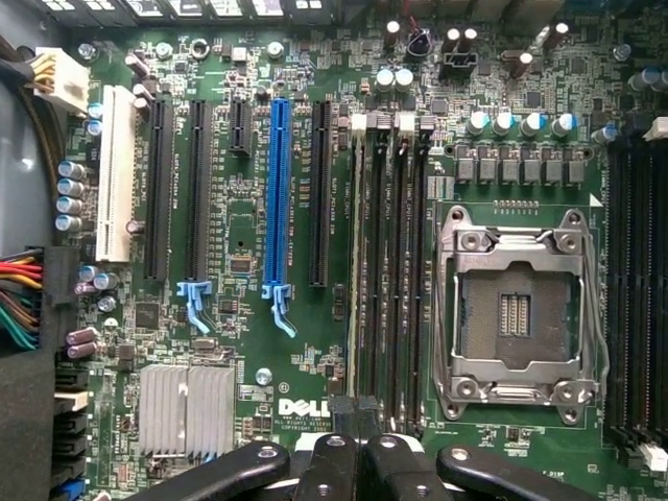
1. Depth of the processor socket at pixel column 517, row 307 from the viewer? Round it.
0.20 meters
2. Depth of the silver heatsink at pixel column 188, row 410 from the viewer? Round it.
0.20 meters
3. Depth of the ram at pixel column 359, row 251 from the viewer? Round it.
0.20 meters
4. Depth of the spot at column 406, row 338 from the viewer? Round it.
0.20 meters
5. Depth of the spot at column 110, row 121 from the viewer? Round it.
0.20 meters
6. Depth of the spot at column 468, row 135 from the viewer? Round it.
0.20 meters
